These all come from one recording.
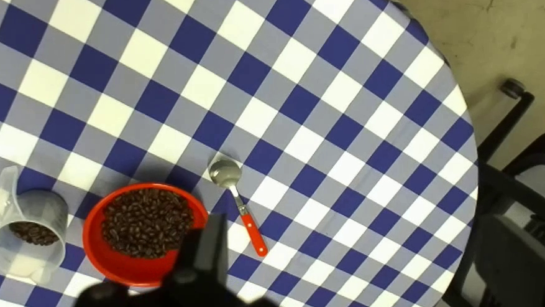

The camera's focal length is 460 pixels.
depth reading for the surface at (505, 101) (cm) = 179.0
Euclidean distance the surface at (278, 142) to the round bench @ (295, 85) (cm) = 8.1
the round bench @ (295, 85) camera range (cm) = 59.2
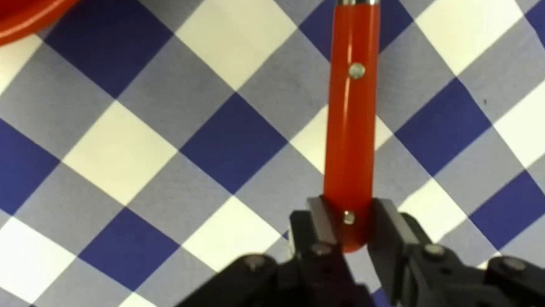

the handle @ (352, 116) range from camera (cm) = 15.8
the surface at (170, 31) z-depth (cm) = 21.3
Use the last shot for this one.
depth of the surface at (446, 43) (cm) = 23.6
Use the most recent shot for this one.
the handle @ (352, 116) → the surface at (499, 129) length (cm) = 14.2
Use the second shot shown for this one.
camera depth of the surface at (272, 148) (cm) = 24.2
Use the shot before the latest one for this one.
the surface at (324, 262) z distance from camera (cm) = 73.0
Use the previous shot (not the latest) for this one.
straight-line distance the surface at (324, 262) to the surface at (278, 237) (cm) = 9.7
